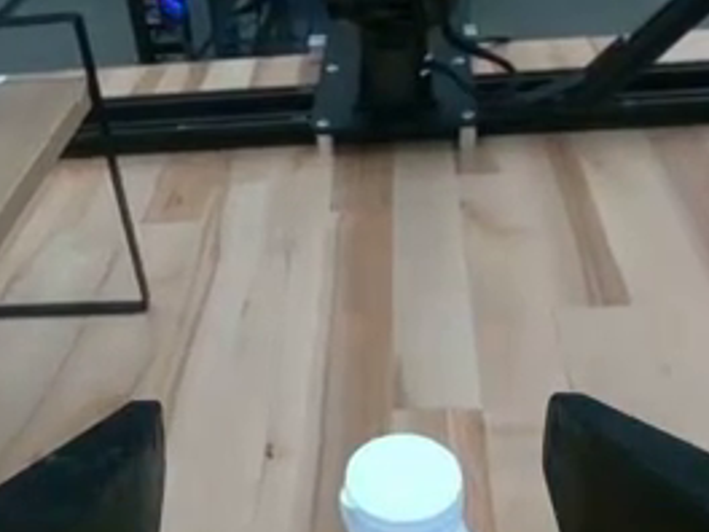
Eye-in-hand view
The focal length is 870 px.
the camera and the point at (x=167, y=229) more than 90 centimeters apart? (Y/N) N
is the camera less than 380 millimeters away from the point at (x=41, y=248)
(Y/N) N
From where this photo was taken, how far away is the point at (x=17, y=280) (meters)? 0.551 meters
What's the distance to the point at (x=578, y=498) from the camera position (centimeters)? 9.7 centimeters
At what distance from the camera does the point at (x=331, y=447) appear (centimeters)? 41.9 centimeters
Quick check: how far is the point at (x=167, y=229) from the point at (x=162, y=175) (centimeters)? 8.0 centimeters
